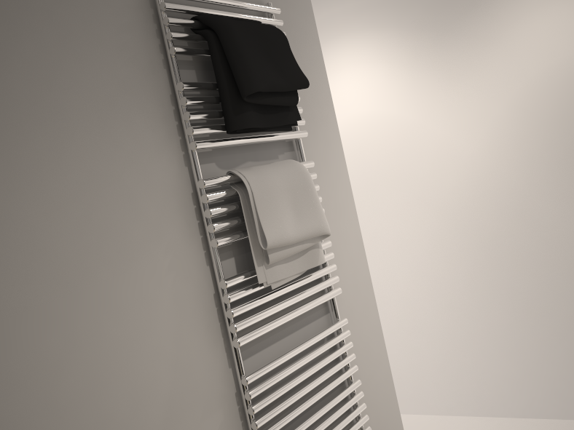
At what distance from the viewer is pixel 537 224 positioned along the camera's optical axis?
3042 mm

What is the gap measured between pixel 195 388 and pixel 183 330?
0.13 meters

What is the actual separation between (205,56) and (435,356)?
2434 millimetres

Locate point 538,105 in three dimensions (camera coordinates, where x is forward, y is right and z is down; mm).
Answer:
(2946, 1162, -507)

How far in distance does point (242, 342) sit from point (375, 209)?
213 centimetres

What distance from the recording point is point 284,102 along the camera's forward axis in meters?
1.66

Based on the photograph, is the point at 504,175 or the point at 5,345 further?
the point at 504,175

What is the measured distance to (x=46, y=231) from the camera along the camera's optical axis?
1.18m

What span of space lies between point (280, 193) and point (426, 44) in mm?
1909

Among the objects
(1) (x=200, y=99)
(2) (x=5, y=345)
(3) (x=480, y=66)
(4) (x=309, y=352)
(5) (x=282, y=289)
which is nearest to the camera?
(2) (x=5, y=345)

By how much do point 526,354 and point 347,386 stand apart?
5.52ft

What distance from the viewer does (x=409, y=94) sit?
3.30 metres

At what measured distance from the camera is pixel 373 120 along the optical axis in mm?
3436

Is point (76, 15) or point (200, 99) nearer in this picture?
point (76, 15)

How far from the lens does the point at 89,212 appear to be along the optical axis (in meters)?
1.26

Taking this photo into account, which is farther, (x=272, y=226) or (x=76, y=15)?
(x=272, y=226)

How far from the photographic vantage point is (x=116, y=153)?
1.34 m

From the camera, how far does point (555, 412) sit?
124 inches

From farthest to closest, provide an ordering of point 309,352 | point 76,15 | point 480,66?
point 480,66, point 309,352, point 76,15

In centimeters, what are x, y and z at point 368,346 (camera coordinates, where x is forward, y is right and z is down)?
(203, 25, 41)

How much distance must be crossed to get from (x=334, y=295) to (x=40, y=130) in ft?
3.11

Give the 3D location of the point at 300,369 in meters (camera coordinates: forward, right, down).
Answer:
(1.73, 0.04, 0.41)

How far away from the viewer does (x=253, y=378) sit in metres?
1.51
